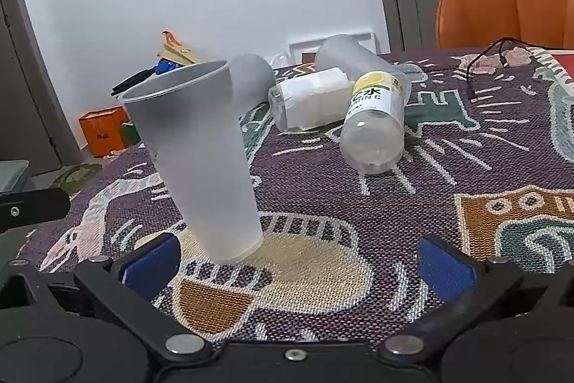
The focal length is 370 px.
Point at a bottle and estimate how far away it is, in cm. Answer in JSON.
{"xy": [372, 138], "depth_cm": 33.5}
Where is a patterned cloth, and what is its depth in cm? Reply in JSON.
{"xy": [505, 167], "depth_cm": 30.4}
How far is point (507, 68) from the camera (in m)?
0.504
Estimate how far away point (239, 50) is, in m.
2.044
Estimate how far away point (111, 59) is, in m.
2.264
